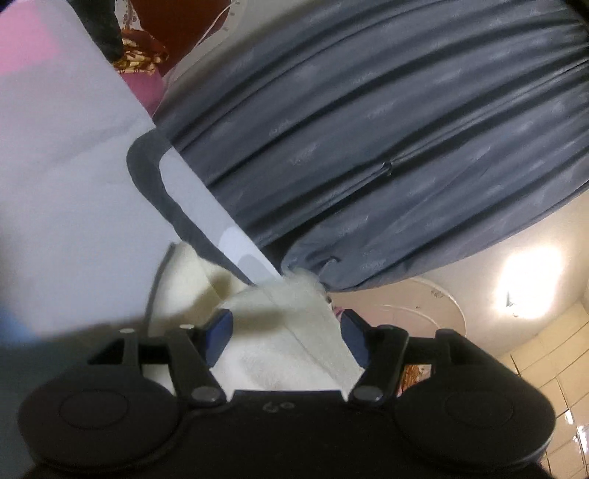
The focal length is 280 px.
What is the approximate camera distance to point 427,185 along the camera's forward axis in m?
1.10

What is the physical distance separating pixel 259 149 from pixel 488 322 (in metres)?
2.19

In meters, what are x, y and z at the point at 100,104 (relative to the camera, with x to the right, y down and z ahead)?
(-0.138, -0.106, 0.144)

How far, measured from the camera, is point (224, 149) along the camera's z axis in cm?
99.4

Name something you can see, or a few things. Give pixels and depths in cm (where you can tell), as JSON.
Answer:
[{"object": "grey curtain", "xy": [368, 129], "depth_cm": 100.5}, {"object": "cream garment", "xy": [291, 354]}, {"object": "patterned bedsheet", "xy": [74, 206], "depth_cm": 10.8}]

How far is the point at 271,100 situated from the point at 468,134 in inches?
35.13

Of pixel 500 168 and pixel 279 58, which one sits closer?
pixel 279 58

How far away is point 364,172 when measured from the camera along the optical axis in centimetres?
110.6

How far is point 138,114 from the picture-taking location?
0.604ft

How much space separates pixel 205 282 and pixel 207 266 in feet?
0.06

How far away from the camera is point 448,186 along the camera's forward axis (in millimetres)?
1092

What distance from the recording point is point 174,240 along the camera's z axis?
0.17m

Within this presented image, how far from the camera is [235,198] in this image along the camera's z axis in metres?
1.15

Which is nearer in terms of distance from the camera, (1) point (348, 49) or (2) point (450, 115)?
(1) point (348, 49)

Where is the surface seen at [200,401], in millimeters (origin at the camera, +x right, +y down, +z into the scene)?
(-21, 37, 57)

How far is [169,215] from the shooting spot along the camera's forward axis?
17.8cm

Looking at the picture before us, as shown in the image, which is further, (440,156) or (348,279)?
(348,279)

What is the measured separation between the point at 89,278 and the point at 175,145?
1.04 meters
